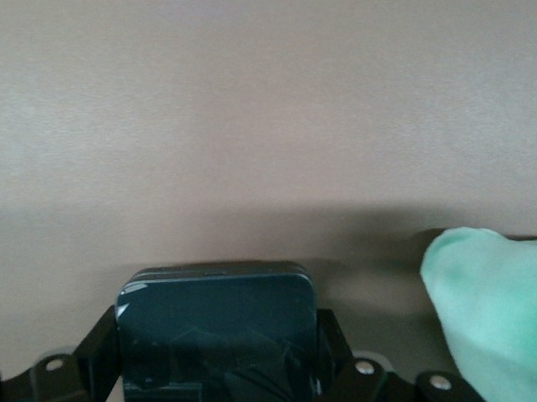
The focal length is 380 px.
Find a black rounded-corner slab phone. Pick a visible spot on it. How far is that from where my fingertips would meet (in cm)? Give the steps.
Where the fingertips would meet: at (224, 323), depth ≈ 16.4 cm
Black rounded-corner slab phone: at (218, 336), depth ≈ 13.7 cm
Forward = object depth - fingertip depth = 13.7 - 16.4 = -2.7 cm
Right of the fingertips ≈ -0.1 cm
Down from the fingertips ≈ -0.5 cm
Straight-line distance = √(forward² + right² + down²) = √((-2.7)² + (-0.1)² + (-0.5)²) = 2.7 cm
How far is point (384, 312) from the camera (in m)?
0.176
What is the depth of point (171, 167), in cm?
17.0
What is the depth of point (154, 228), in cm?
17.1
